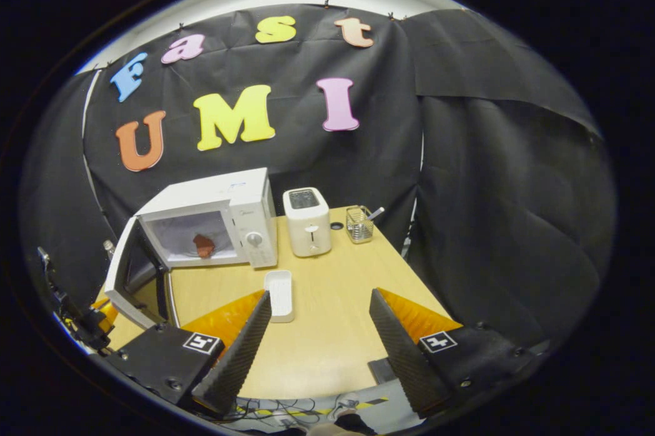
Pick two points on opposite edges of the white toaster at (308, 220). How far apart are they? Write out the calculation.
Real span ≈ 12.0 cm
Opposite edges: (287, 225), (329, 217)
Span in pixels = √((329 − 287)² + (225 − 217)²) = 43 px
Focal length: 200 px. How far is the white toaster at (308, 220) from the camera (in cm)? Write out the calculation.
Distance from the camera = focal length × real span ÷ span in pixels = 200 × 12.0 ÷ 43 = 55.8 cm
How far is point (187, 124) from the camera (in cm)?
67.6
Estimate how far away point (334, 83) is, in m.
0.704
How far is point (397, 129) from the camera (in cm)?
82.1
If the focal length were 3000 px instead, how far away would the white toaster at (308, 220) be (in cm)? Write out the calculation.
Distance from the camera = focal length × real span ÷ span in pixels = 3000 × 12.0 ÷ 43 = 837.2 cm
